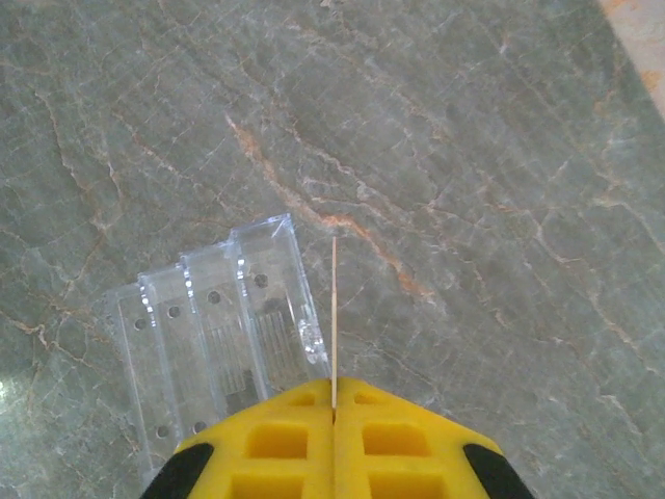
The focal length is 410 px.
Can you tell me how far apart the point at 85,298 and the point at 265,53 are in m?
0.194

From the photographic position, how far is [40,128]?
0.809 feet

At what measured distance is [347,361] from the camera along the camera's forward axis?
0.815 ft

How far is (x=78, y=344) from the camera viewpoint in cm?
22.9

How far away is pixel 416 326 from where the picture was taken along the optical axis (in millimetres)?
258

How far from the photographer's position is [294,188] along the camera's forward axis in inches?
10.35

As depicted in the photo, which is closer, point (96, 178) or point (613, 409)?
point (96, 178)

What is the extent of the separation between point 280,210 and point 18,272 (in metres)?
0.154

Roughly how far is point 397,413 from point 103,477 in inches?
8.74

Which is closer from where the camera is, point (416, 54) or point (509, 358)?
point (509, 358)

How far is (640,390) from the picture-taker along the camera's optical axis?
0.895 feet

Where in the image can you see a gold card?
(334, 312)

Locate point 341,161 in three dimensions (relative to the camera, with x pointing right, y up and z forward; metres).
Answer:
(0.003, 0.056, 0.271)

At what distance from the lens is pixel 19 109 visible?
247 mm

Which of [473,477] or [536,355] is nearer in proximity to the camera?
[473,477]

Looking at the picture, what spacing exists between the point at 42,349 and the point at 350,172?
21.0 cm

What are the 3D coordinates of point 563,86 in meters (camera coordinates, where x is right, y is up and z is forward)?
(0.174, 0.122, 0.308)

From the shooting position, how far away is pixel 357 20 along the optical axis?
293 mm
